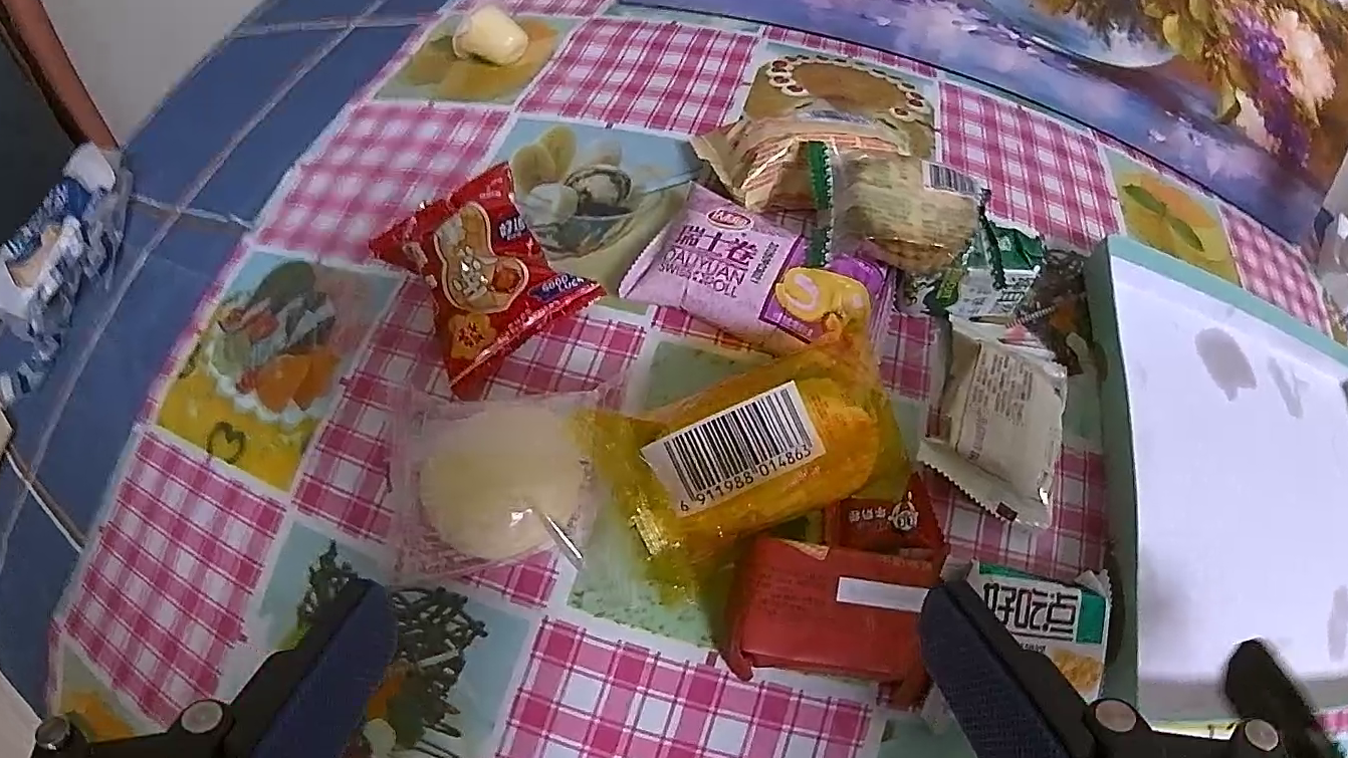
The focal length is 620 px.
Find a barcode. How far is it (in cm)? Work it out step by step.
Position in the image: (755, 440)
Endpoints: (661, 482), (808, 416)
Apparent size = √((808 - 661)² + (482 - 416)²) = 161 px
Real size ≈ 4.9 cm
Depth = focal length × real size / apparent size = 620 × 4.9 / 161 = 18.9 cm
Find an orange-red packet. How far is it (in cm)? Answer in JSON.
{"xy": [470, 245], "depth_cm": 23.4}
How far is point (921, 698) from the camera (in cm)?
18.7
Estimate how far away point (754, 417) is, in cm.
18.3
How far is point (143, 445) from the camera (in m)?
0.243
